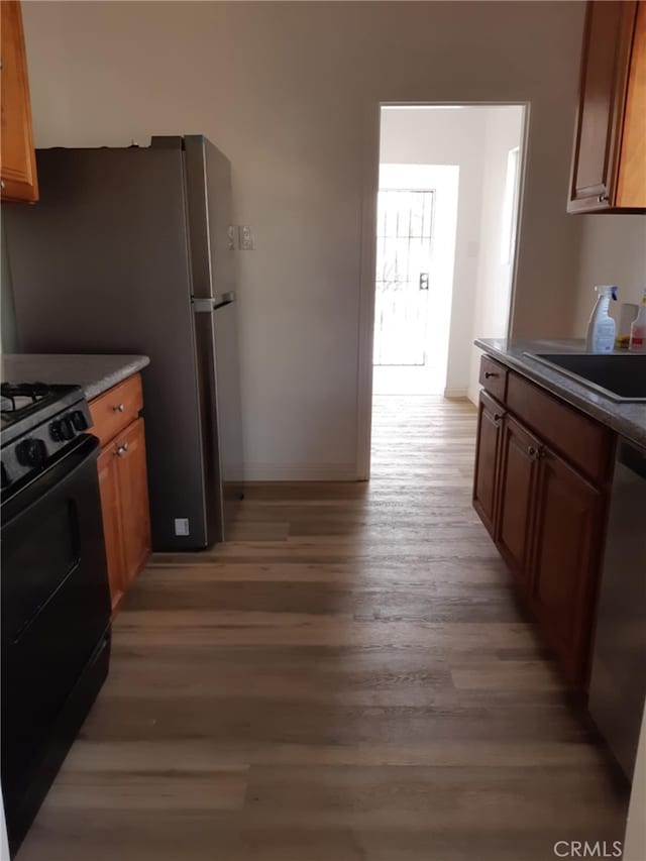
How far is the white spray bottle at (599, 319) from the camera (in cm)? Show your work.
Endpoints: (604, 285), (599, 354)
True size ≈ 25.6 cm
Size in the image = √((604 − 599)² + (354 − 285)²) = 69 px
Focal length ≈ 640 px
Distance = focal length × true size ÷ size in the image = 640 × 25.6 ÷ 69 = 237.4 cm
